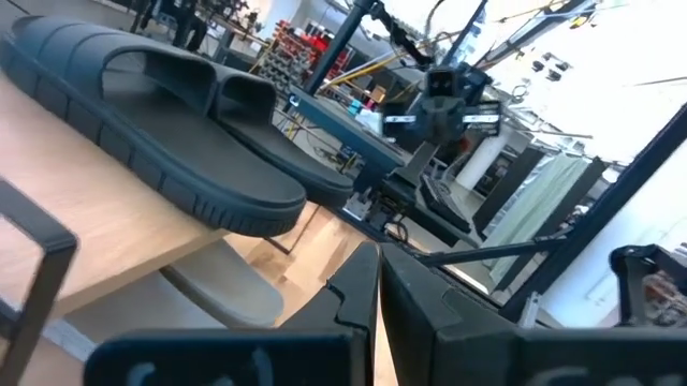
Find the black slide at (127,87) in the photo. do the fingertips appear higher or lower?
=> lower
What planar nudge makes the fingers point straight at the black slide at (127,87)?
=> 6.9 in to the left, 1.7 in up
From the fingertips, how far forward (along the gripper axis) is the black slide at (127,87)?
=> 6.9 in
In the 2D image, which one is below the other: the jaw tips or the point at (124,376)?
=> the point at (124,376)
